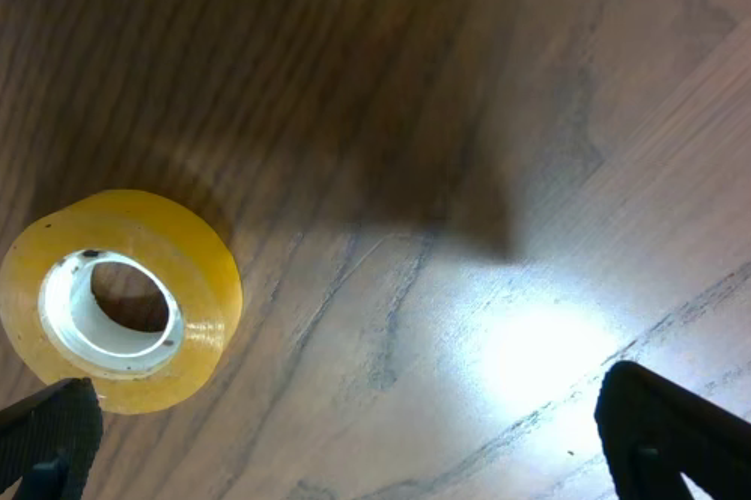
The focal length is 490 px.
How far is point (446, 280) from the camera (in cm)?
12.4
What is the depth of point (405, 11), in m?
0.10
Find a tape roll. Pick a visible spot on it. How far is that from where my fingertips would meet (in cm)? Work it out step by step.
Where the fingertips would meet: at (331, 415), depth ≈ 9.5 cm
Tape roll: at (128, 228), depth ≈ 10.8 cm
Forward = object depth − fingertip depth = 10.8 − 9.5 = 1.3 cm
Right of the fingertips ≈ -4.5 cm
Down from the fingertips ≈ -3.7 cm
Straight-line distance = √(forward² + right² + down²) = √(1.3² + (-4.5)² + (-3.7)²) = 6.0 cm
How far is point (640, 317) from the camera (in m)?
0.12
